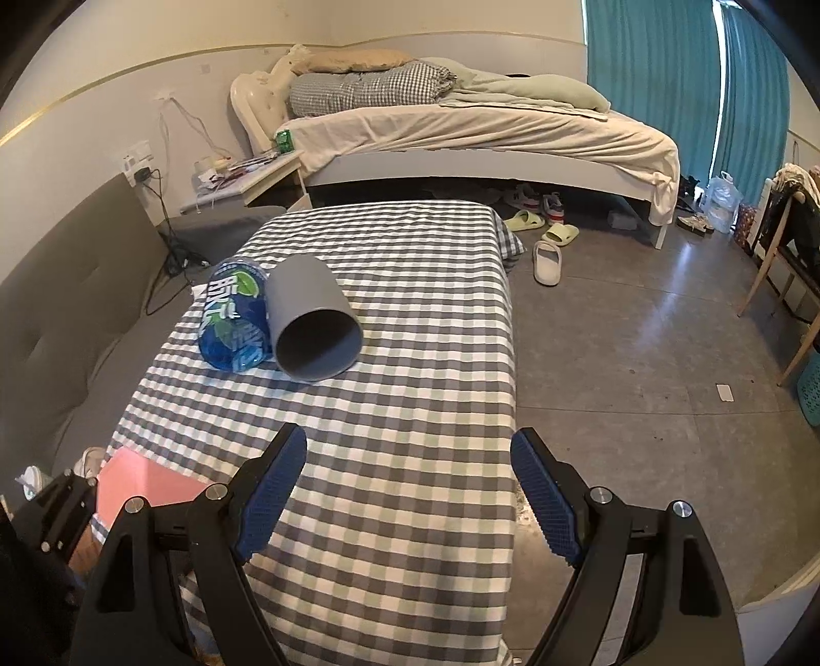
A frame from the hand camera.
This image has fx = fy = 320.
Operator: Does the grey cup surpass 100 mm in width?
[A] Yes
[B] No
Robot: B
Operator: What's the distance from my viewpoint to the grey cup?
[A] 191 mm
[B] 125 mm
[C] 293 mm
[D] 81 mm
Robot: C
Operator: Quick one: depth of the bed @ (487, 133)?
[A] 1092 mm
[B] 366 mm
[C] 632 mm
[D] 212 mm
Robot: A
